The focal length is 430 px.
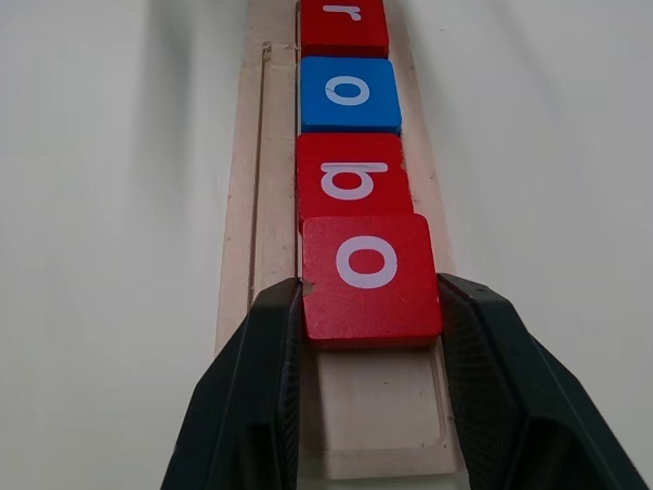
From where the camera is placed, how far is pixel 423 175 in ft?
0.44

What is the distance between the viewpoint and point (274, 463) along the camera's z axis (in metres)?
0.06

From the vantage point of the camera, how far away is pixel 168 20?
0.17 meters

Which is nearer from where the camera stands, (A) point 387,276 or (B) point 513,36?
(A) point 387,276

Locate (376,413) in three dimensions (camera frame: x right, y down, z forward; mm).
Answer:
(11, 36, 91)

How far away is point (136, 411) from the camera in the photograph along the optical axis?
101 mm

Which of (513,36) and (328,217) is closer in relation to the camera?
(328,217)

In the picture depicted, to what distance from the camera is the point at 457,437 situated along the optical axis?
0.09 meters

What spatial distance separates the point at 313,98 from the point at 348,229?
52 millimetres

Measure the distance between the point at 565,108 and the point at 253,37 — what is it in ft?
0.38

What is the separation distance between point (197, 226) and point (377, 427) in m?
0.07

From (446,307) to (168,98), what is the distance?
0.12 m

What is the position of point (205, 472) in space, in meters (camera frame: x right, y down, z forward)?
(-0.015, 0.029, 0.054)

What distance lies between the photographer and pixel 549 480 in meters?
0.06

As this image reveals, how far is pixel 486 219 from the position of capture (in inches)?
5.10

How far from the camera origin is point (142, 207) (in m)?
0.13

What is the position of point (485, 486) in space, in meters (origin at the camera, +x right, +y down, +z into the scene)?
(0.027, 0.041, 0.071)

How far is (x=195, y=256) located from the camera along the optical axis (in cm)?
11.9

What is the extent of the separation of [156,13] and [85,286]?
0.383ft

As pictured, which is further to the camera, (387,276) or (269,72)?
(269,72)

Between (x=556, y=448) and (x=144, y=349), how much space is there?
0.09 m
